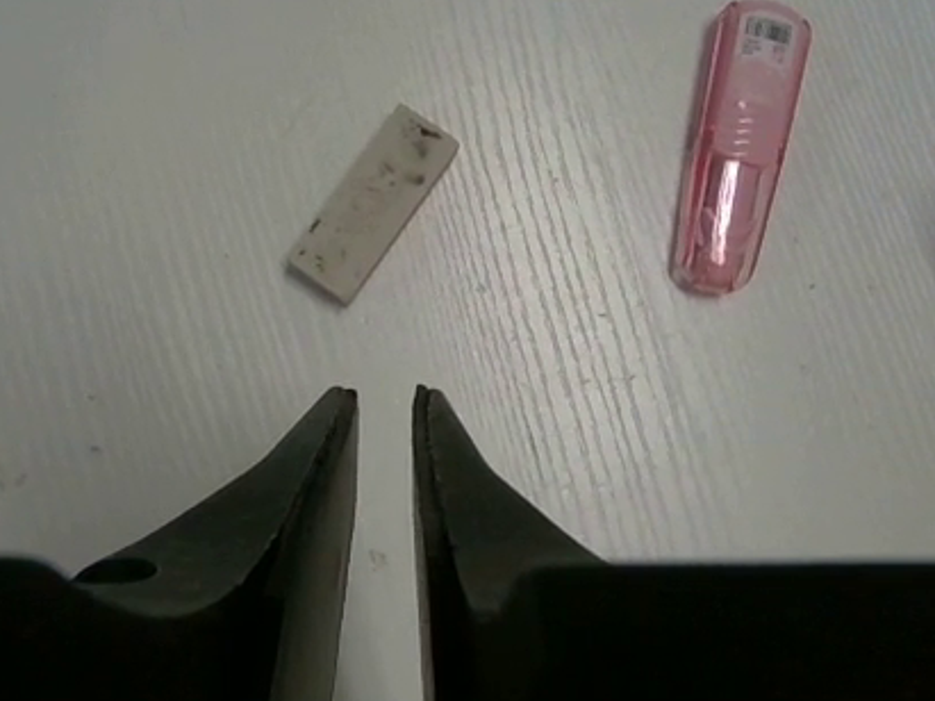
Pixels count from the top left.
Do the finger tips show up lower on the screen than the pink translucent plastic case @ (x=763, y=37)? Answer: yes
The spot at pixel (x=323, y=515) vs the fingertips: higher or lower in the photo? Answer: lower
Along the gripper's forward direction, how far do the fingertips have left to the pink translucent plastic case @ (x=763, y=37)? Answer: 13.9 centimetres
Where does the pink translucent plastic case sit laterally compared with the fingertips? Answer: right 10.2 centimetres
